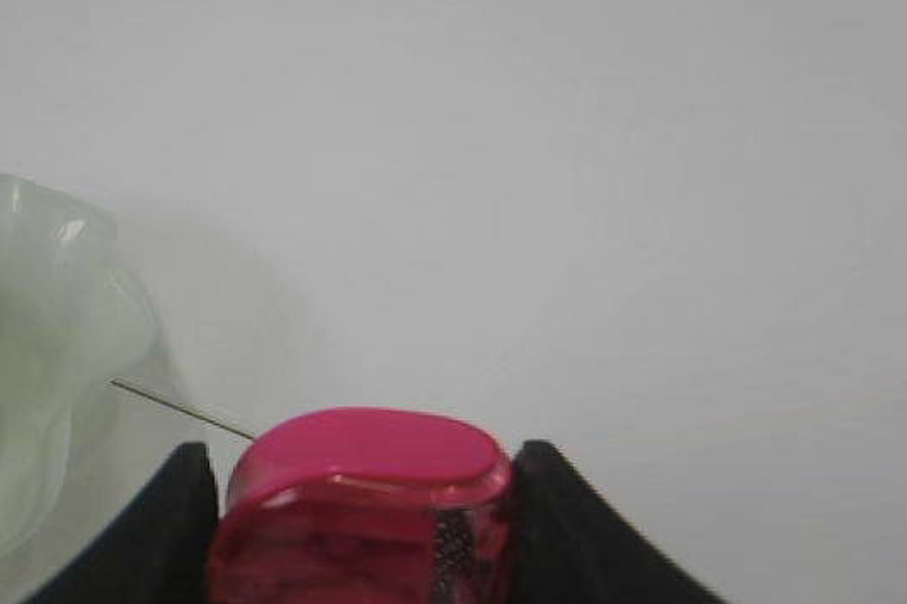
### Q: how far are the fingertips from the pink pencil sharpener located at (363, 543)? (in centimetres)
~2.1 cm

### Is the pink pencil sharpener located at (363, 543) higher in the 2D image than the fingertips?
no

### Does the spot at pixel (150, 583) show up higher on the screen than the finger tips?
no

